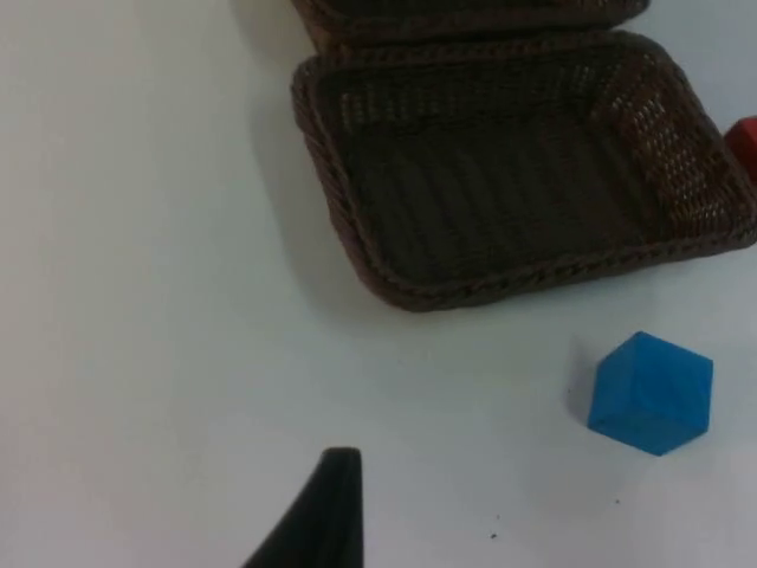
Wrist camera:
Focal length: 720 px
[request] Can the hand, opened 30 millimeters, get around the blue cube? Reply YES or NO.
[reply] NO.
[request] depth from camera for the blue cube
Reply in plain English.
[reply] Relative to the camera, the blue cube sits at a depth of 413 millimeters.
